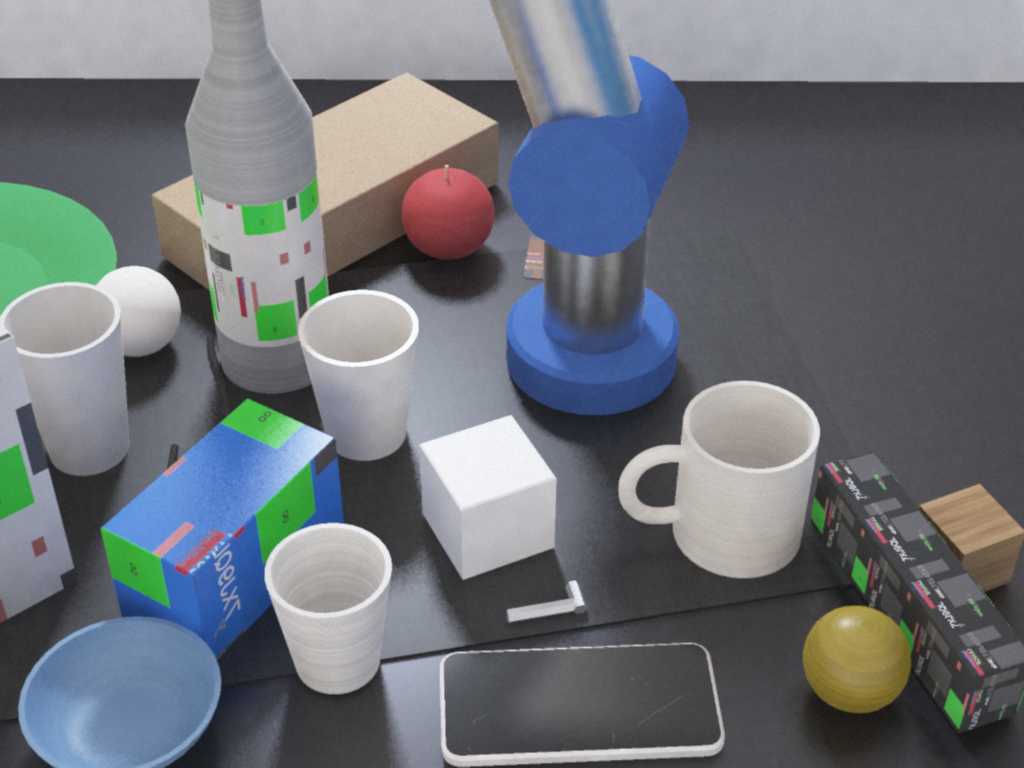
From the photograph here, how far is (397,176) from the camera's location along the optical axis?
115.8cm

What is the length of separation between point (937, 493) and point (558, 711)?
0.30 meters

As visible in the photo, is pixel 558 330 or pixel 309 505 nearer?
pixel 309 505

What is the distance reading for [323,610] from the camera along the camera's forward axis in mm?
896

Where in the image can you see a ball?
[143, 308]

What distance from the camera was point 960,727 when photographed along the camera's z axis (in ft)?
2.80

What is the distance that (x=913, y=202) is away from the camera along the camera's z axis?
1.23 metres

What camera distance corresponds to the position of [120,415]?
990mm

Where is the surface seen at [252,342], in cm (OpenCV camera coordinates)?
(-16.7, -2.7, 103.4)

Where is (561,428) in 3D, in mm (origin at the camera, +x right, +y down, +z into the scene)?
(32, 29, 1037)

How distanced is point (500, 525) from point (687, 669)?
0.13 m

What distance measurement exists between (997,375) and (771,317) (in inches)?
6.18

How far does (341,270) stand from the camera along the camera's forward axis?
3.827 ft

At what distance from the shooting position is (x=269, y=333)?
1.03 metres

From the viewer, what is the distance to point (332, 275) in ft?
3.80

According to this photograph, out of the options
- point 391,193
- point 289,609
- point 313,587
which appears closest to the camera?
point 289,609

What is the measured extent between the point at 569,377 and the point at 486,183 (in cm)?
26.6

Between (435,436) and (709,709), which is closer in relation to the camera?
(709,709)
